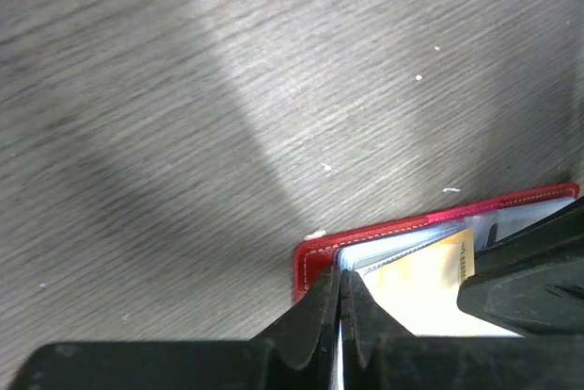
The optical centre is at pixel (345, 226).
what's the x/y/z offset of the wallet from the fingertips in centimetres? camera axes: x right, y up, z backward 0.9, 1.0, -0.3
